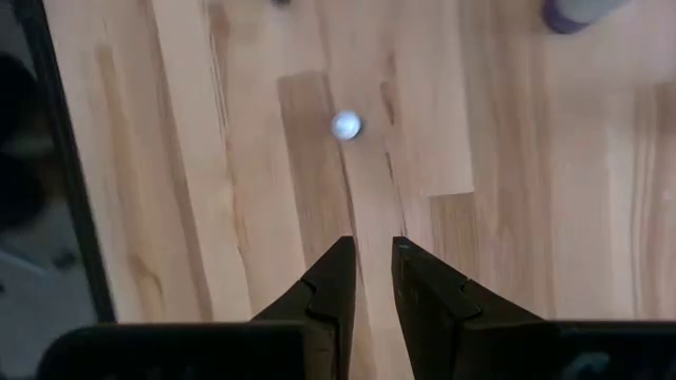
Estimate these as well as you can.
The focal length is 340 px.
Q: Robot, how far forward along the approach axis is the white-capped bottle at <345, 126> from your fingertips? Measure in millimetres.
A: In the pointing direction, the distance still to close between the jaws and the white-capped bottle at <345, 126> is 115 millimetres.
